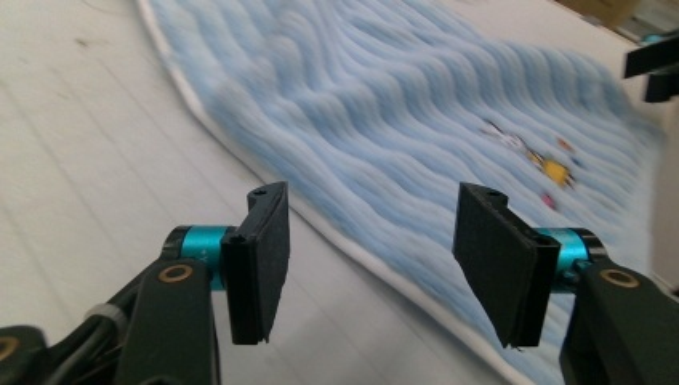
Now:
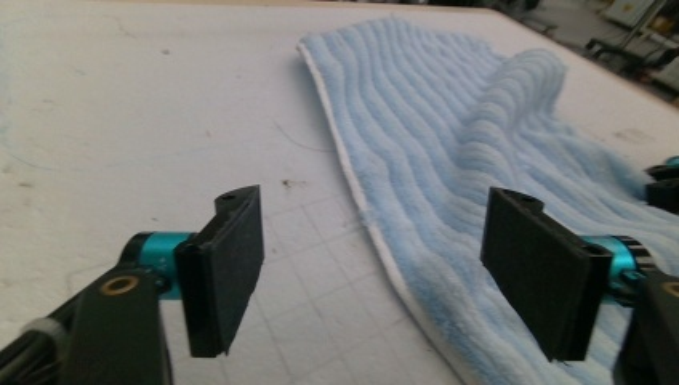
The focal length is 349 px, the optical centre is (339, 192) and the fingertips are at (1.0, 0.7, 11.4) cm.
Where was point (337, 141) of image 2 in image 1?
[142, 3]
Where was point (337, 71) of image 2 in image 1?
out of view
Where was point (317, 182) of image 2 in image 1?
[122, 42]
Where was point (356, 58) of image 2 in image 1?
out of view
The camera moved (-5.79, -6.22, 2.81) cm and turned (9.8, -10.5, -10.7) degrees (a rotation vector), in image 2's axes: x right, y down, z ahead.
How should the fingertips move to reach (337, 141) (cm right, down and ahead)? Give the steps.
Same point in image 1: (142, 3)
Lens distortion: small
With the camera's turn undone = (142, 3) rotated by (-9.8, 10.5, 10.7) degrees = (257, 62)
Parallax in x = 257 − 337 = -80 px
Pixels from centre = 257 − 339 = -82 px
Depth = (focal length × move right − pixels from centre × move ahead) ÷ parallax = (349 × (-5.79) − (-82) × 2.81) ÷ (-80) = (-2020.71 − (-230.42)) ÷ (-80) = -1790.29 ÷ (-80) = 22.4 cm
Right of the camera = (x − centre x) × depth ÷ focal length = (337 − 339) × 22.4 ÷ 349 = -0.1 cm
Down from the camera = (y − centre y) × depth ÷ focal length = (141 − 192) × 22.4 ÷ 349 = -3.3 cm
Offset = (right, down, depth) − fingertips = (-0.1, -3.3, 22.4) − (1.0, 0.7, 11.4) = (-1.1, -4.0, 11.0) cm
Would the fingertips close on that exact spot? no
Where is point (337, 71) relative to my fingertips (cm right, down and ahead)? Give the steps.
Same point in image 1: out of view, so can't triangulate
Depth ≈ 26.1 cm
Right of the camera = (x − centre x) × depth ÷ focal length = (337 − 339) × 26.1 ÷ 349 = -0.1 cm
Down from the camera = (y − centre y) × depth ÷ focal length = (71 − 192) × 26.1 ÷ 349 = -9.0 cm
Offset = (right, down, depth) − fingertips = (-0.1, -9.0, 26.1) − (1.0, 0.7, 11.4) = (-1.1, -9.7, 14.7) cm
Would the fingertips close on that exact spot? no
